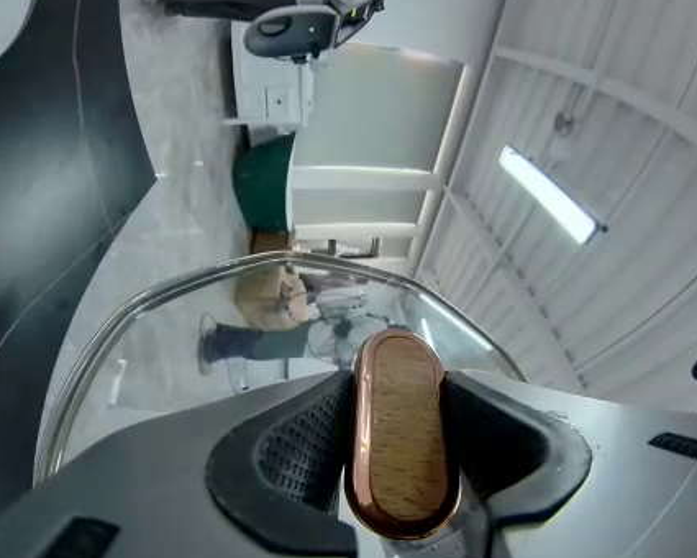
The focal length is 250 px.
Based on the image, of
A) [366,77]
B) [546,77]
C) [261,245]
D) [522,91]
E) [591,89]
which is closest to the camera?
[591,89]

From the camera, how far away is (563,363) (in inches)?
63.01

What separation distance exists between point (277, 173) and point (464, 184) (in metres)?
2.44

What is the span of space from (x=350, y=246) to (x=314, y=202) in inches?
44.28

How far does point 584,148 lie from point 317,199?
125.33 inches

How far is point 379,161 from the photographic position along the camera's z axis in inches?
122.15

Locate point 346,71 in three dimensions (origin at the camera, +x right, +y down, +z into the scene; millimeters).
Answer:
(-104, -2213, 2167)

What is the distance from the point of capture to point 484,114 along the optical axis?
2269 millimetres

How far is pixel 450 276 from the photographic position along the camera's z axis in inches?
147.21

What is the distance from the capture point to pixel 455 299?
3.65 metres

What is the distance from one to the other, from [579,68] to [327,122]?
8.474ft

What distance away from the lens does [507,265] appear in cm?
231.2

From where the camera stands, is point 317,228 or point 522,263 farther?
point 317,228

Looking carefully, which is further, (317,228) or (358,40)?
(317,228)

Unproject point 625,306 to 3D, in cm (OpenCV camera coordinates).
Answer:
(186.2, 25.5, 108.0)

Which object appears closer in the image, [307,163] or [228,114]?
[228,114]

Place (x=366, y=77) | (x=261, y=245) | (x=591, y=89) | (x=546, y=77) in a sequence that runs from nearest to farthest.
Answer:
1. (x=591, y=89)
2. (x=546, y=77)
3. (x=366, y=77)
4. (x=261, y=245)

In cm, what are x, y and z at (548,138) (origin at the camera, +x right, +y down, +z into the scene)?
(175.8, -124.5, 156.0)

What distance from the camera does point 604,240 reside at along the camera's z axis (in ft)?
3.96

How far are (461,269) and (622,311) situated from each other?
2315 mm

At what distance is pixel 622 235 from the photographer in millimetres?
1056

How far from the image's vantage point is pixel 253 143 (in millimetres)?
2573

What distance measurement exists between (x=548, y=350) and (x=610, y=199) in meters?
1.34
